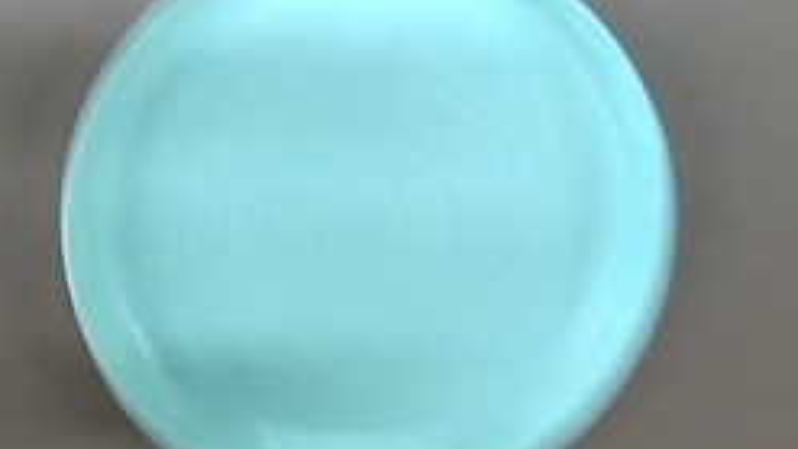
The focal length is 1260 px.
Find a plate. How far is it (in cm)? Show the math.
Position in the image: (369, 179)
Opposite edges: (63, 219), (673, 219)
Apparent size = 673 - 63 = 610 px
True size ≈ 19.0 cm
Distance = focal length · true size / apparent size = 1260 · 19.0 / 610 = 39.2 cm
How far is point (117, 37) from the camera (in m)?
0.379
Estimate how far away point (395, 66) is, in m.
0.383
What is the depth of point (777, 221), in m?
0.402
